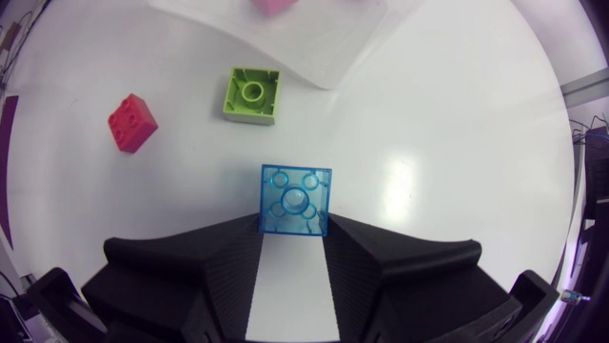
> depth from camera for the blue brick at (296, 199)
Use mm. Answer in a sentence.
The blue brick at (296, 199) appears at a camera distance of 95 mm.
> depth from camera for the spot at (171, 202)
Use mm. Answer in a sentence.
The spot at (171, 202) appears at a camera distance of 135 mm.
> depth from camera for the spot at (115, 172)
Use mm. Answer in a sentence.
The spot at (115, 172) appears at a camera distance of 133 mm.
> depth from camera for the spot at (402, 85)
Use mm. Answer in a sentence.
The spot at (402, 85) appears at a camera distance of 154 mm.
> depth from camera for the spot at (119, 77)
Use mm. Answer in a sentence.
The spot at (119, 77) appears at a camera distance of 141 mm.
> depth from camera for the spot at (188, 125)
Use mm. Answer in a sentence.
The spot at (188, 125) appears at a camera distance of 141 mm.
